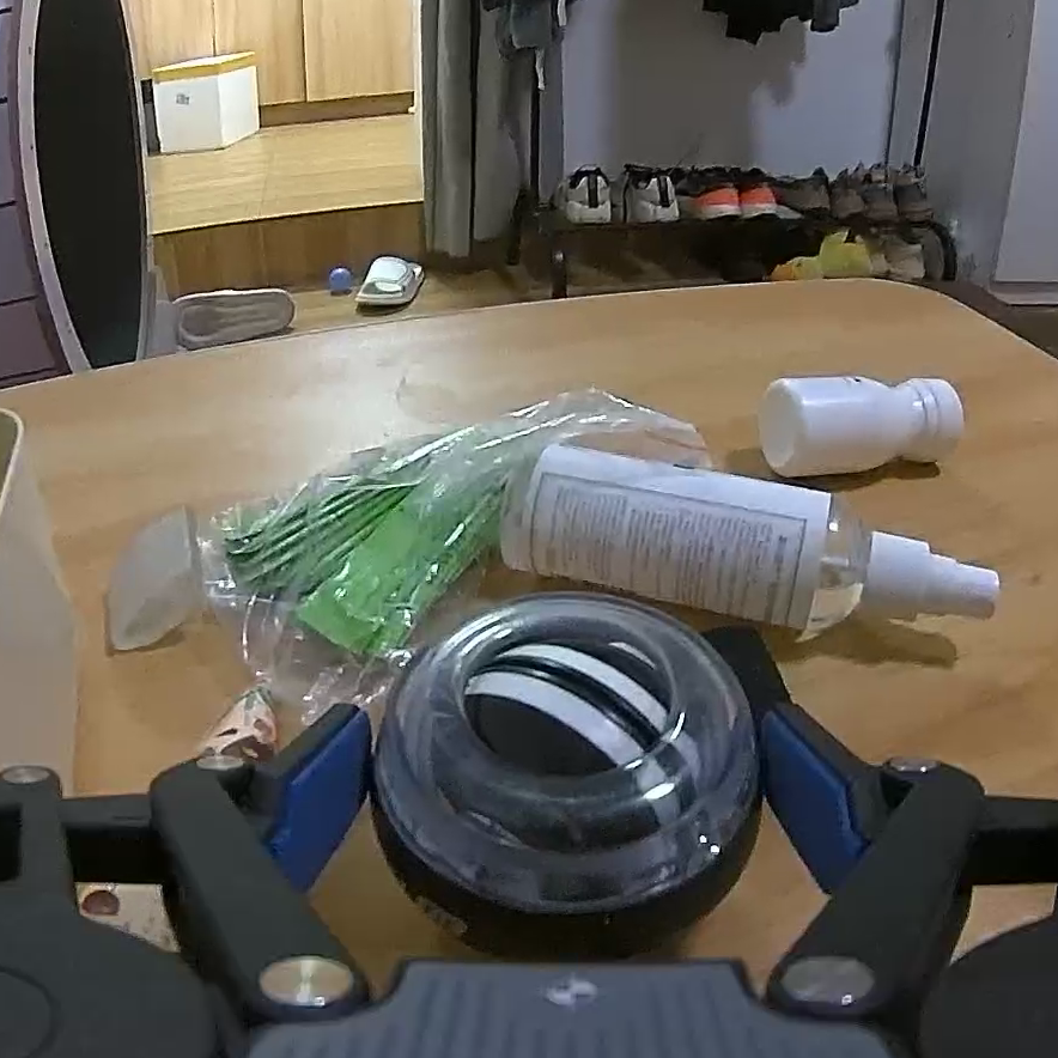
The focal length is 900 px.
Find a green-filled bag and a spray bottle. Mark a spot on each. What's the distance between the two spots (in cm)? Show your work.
Green-filled bag: at (400, 535), depth: about 23.9 cm
Spray bottle: at (699, 547), depth: about 22.9 cm
Gap in the image plane: about 7.9 cm
Depth gap = 23.9 - 22.9 = 1.0 cm
Distance = sqrt(gap in the image plane^2 + depth gap^2) = sqrt(7.9^2 + 1.0^2) = 8.0 cm
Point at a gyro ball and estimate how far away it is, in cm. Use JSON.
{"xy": [564, 762], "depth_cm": 13.1}
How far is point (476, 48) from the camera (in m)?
1.73
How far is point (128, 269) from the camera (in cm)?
146.1
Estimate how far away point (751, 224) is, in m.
1.97
